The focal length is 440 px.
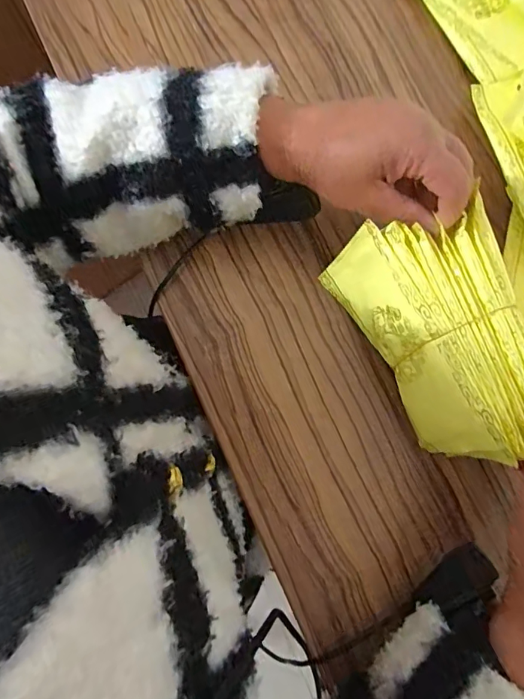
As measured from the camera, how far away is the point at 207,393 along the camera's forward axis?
0.35 meters

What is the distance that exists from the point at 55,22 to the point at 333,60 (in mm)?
249

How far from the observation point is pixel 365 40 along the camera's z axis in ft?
1.32

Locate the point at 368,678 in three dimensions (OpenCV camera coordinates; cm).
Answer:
(7.3, 21.9, 30.6)

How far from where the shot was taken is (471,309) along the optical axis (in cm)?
28.1

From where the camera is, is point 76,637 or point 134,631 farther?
point 134,631

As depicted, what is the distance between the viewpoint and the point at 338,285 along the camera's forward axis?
35.3cm

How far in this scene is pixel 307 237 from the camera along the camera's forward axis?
0.37 metres

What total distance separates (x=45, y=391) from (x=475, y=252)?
0.877 ft

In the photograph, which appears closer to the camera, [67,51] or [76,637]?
[76,637]

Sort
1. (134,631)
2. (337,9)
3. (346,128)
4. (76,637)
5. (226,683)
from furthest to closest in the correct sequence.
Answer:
(337,9)
(346,128)
(226,683)
(134,631)
(76,637)

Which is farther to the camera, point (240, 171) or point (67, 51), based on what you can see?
point (67, 51)

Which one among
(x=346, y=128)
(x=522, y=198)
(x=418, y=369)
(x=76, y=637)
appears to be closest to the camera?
(x=76, y=637)

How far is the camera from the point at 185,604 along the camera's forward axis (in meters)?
0.21

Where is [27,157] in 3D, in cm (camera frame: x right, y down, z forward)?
(-14.9, -12.4, 29.0)

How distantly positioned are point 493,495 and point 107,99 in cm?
38.0

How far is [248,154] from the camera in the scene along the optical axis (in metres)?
0.27

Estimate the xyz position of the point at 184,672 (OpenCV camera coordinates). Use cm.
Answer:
(-3.2, 13.7, 20.3)

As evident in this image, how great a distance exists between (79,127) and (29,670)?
278 mm

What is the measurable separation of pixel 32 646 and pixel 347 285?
0.906 feet

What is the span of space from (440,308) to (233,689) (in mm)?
238

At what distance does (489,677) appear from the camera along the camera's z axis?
0.24 meters

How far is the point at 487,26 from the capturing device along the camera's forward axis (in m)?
0.39
